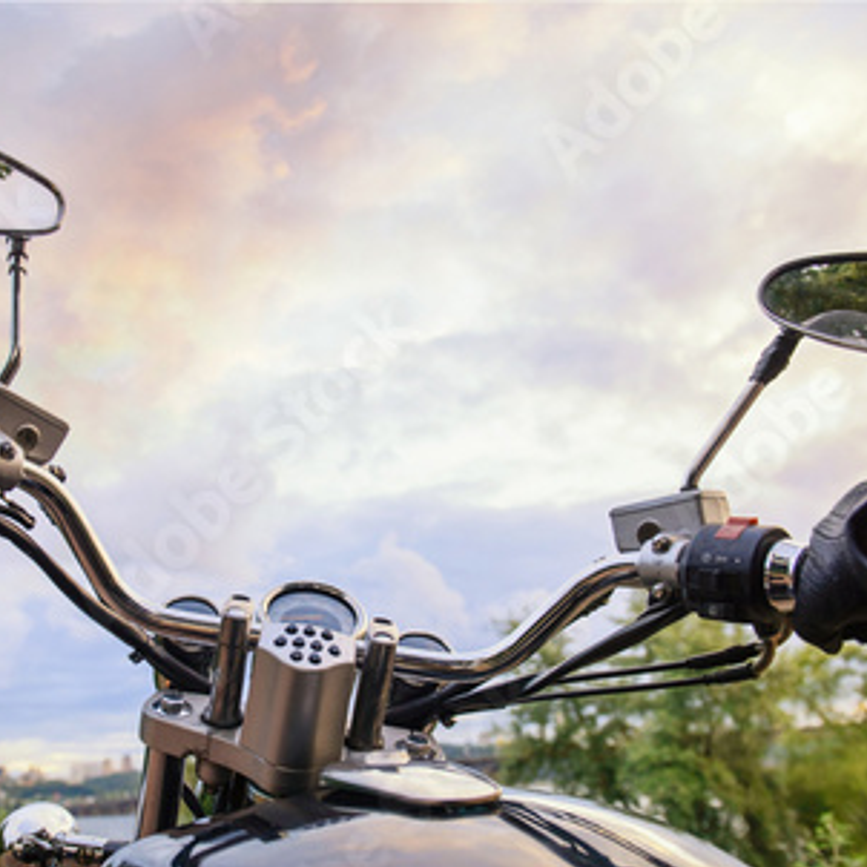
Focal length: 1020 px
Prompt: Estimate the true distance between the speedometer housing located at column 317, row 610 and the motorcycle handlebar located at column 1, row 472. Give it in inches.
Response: 8.8 inches

